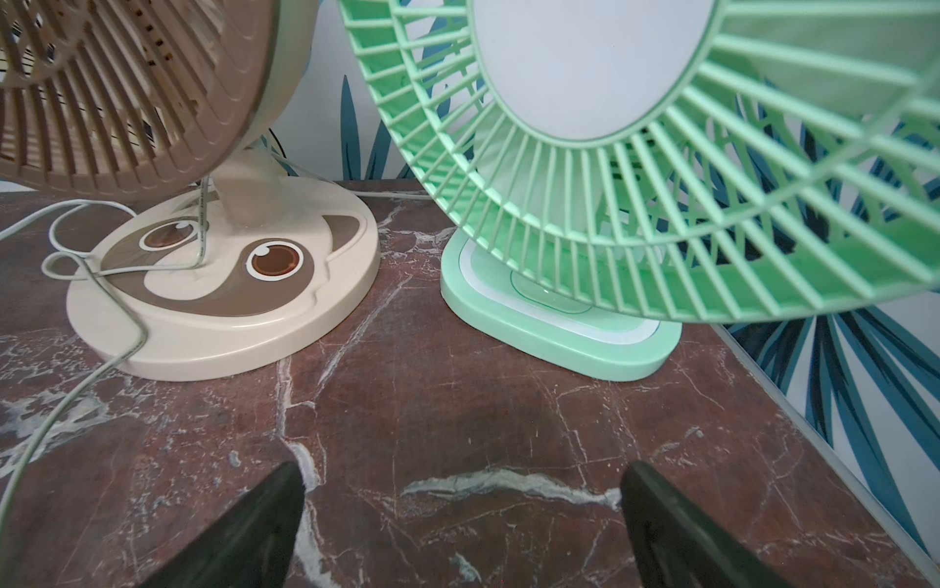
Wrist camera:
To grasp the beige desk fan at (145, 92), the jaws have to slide left.
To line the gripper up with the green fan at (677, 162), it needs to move 0.06 meters right.
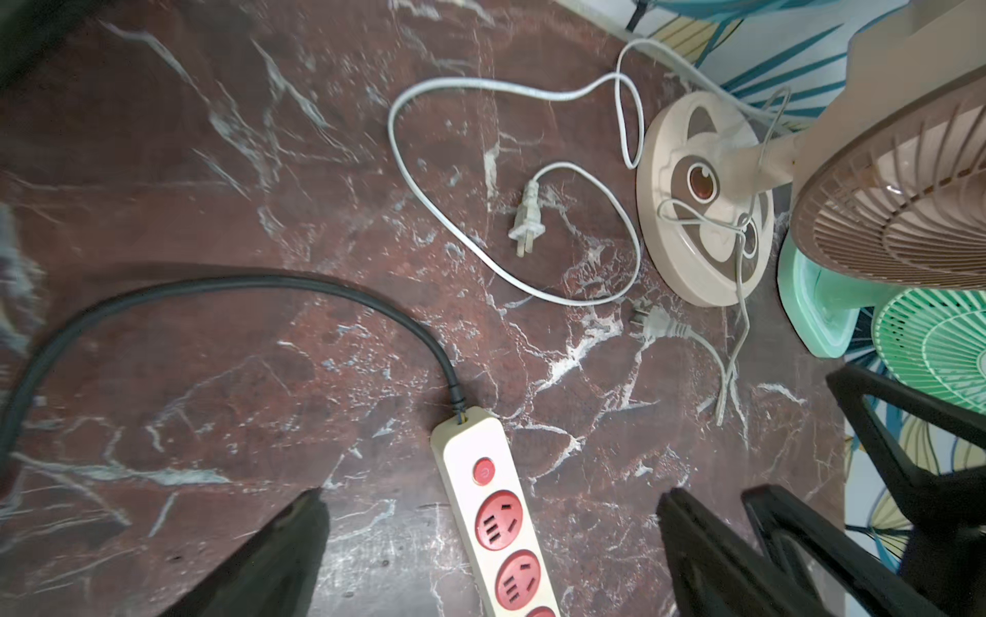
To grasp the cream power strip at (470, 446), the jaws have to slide left.
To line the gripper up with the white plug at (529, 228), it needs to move 0.03 meters right.
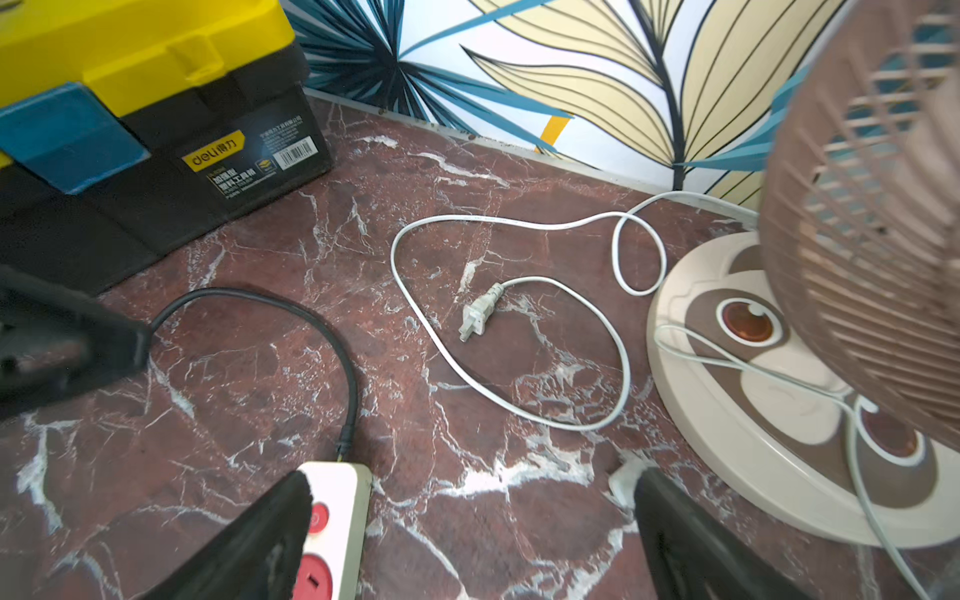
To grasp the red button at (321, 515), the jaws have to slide left.
